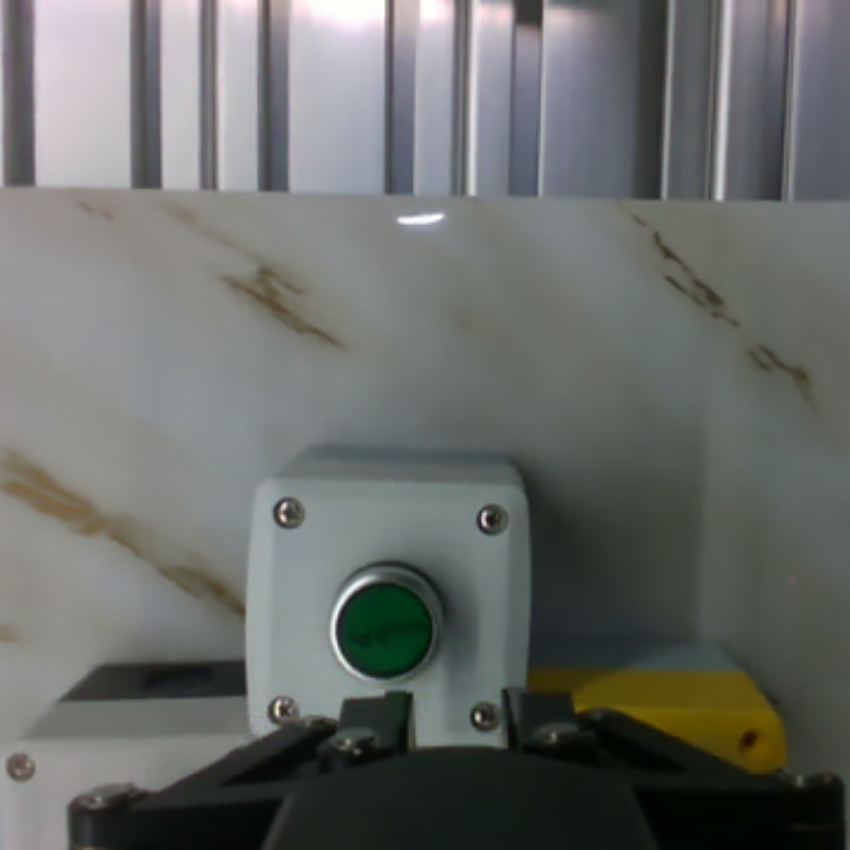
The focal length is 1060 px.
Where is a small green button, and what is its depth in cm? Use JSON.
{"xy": [383, 624], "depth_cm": 26.3}
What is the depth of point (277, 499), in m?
0.27
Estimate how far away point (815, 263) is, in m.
0.34
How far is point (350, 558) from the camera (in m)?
0.27
